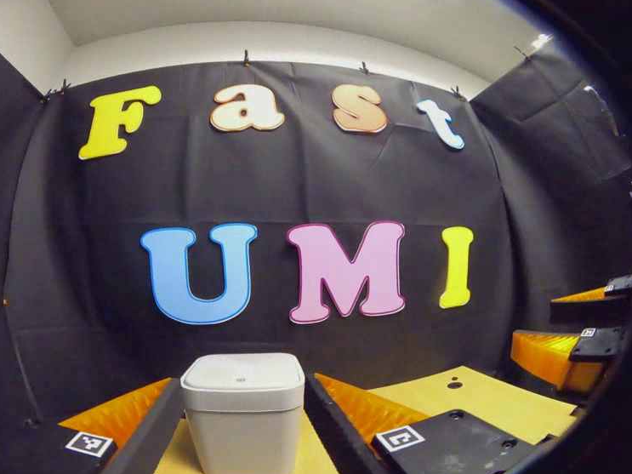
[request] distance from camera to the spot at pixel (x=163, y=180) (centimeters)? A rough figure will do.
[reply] The distance from the camera to the spot at pixel (x=163, y=180) is 71 cm.
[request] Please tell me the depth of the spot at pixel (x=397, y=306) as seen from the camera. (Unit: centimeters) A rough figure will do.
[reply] The camera sees the spot at pixel (x=397, y=306) at a depth of 81 cm.
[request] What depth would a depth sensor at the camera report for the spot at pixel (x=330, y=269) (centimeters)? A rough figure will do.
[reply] The distance from the camera to the spot at pixel (x=330, y=269) is 78 cm.
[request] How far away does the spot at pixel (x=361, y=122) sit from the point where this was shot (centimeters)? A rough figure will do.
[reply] From where the picture was taken, the spot at pixel (x=361, y=122) is about 88 cm away.
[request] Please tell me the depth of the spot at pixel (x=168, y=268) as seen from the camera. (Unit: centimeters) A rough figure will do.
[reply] The depth of the spot at pixel (x=168, y=268) is 67 cm.
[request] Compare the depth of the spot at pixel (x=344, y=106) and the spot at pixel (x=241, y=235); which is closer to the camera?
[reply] Out of the spot at pixel (x=344, y=106) and the spot at pixel (x=241, y=235), closest to the camera is the spot at pixel (x=241, y=235).
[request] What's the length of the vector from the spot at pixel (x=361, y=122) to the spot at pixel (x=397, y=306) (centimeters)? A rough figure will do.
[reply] A string stretched from the spot at pixel (x=361, y=122) to the spot at pixel (x=397, y=306) would measure 70 cm.
